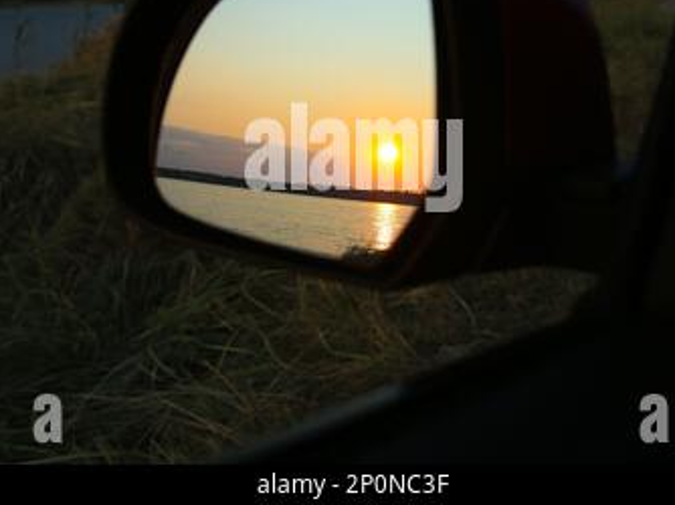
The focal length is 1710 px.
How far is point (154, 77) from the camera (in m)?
0.996
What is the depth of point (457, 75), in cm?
76.8
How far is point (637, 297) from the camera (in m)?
0.708
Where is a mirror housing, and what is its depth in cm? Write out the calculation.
Position in the image: (479, 83)
Edge pixels: (112, 55), (609, 128)
Apparent size = sqrt((609 - 112)^2 + (128 - 55)^2) = 502 px
Physical size: about 23.0 cm
Distance = focal length * physical size / apparent size = 1710 * 23.0 / 502 = 78.3 cm
